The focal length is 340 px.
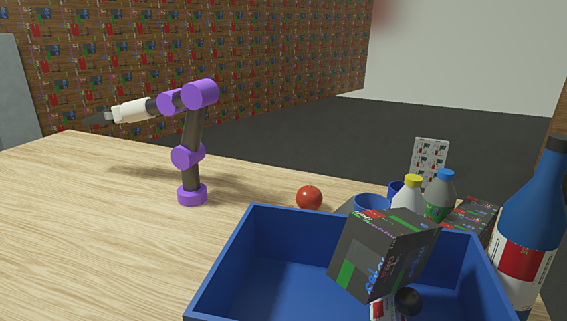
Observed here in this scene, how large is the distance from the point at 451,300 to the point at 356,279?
25.8cm

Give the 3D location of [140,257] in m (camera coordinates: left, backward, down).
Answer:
(0.278, -0.651, 0.189)

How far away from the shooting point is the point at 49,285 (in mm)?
581

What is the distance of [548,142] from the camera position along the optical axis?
0.435m

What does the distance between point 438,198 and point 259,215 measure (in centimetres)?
35.2

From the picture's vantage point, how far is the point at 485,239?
65.2 cm

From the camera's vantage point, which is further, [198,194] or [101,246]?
[198,194]

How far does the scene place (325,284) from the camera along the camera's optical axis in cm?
59.1

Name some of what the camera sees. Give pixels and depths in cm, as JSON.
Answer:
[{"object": "ball", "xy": [408, 301], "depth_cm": 45.8}, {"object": "bottle", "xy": [531, 229], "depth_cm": 45.1}, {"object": "box", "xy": [382, 251], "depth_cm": 39.4}]

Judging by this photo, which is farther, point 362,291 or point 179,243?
point 179,243

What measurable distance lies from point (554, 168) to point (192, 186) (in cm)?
69.0

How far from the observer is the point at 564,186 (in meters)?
2.241

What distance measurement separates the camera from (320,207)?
0.832 meters

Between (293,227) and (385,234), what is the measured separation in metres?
0.243

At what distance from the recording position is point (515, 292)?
490 millimetres

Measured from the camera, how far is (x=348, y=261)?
0.425 meters

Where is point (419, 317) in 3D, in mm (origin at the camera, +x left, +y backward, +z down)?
(-215, -531, 248)

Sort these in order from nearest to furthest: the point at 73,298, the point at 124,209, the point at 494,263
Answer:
the point at 494,263, the point at 73,298, the point at 124,209
